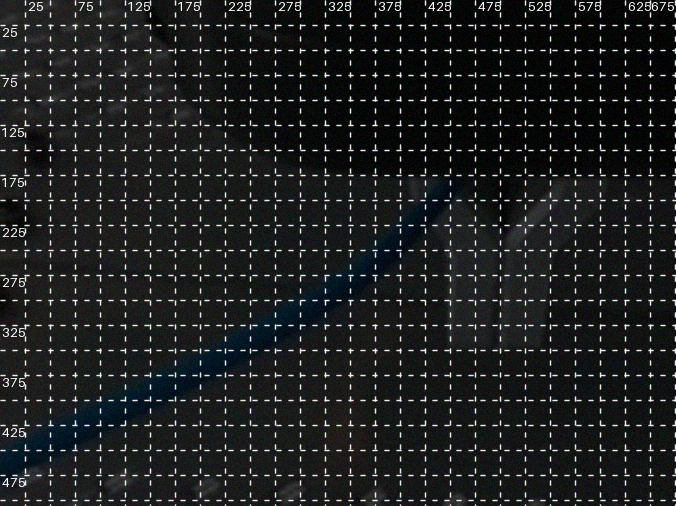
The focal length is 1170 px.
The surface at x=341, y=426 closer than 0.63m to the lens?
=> yes
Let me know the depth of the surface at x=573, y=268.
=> I'd say 0.35m.
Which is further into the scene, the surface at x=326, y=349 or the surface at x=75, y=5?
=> My answer is the surface at x=75, y=5.
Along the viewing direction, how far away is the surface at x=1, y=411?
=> 0.29m from the camera.
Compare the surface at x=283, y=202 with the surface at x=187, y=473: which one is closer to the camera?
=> The surface at x=187, y=473 is nearer the lens.
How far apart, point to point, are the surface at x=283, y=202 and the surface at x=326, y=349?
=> Straight line: 0.06m.
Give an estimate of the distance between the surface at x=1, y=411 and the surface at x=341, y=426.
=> Around 0.08m.
